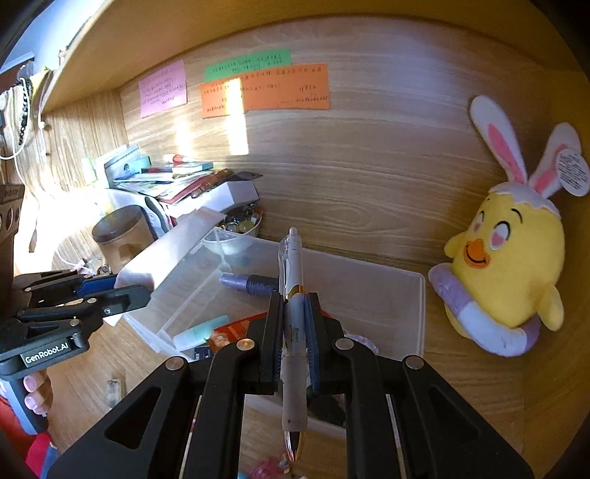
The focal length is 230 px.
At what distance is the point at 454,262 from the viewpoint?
21.8 cm

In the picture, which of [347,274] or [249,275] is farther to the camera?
[249,275]

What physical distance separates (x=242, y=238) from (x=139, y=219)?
0.157 metres

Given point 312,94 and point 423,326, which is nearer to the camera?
point 423,326

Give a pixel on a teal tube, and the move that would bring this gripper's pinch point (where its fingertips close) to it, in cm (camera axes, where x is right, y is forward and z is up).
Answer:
(201, 332), offset (-9.9, 9.4, -6.0)

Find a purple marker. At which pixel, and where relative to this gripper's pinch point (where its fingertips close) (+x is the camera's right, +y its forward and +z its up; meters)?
[245, 282], offset (-0.058, 0.149, -0.011)

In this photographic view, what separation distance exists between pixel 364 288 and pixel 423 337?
0.312 feet

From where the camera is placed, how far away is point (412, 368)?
0.194ft

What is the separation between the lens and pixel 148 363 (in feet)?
0.667

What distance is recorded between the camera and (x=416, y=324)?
16.6 cm

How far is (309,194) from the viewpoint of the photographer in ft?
1.095

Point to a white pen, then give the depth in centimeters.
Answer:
(293, 295), 11.8 centimeters

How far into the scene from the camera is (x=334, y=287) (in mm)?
253

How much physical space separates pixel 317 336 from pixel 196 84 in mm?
394

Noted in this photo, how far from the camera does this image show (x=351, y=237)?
345mm

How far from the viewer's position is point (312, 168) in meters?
0.308

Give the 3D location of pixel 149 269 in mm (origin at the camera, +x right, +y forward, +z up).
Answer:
(-113, 157, -20)

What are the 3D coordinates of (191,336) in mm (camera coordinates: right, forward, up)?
(-109, 219, -101)

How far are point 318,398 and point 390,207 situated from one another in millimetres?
255

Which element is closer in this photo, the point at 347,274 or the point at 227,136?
the point at 347,274
